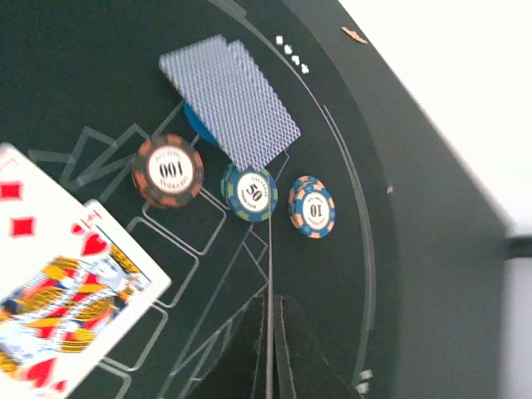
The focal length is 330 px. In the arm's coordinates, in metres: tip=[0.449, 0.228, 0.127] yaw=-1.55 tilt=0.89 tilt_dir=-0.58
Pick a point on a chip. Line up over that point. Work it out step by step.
Chip: at (167, 172)
Going straight down, the gripper lands at: (162, 297)
Gap right in the picture ≈ -0.007 m
Gap up in the picture ≈ 0.068 m
Picture right, in the arm's axes = (cos(yaw), sin(yaw)) = (cos(-1.55), sin(-1.55)) = (0.021, -1.000)
Picture up, in the arm's axes = (-sin(yaw), cos(yaw)) = (1.000, 0.021)
Move = gap right · picture right + gap up · picture up = -0.007 · (0.021, -1.000) + 0.068 · (1.000, 0.021) = (0.068, 0.008) m
Target = tip + move = (0.449, 0.228) + (0.068, 0.008) = (0.517, 0.236) m
Distance to move = √(0.068² + 0.008²) = 0.068 m
Lined up to begin with (within 0.02 m)? 0.068 ≥ 0.02, so no
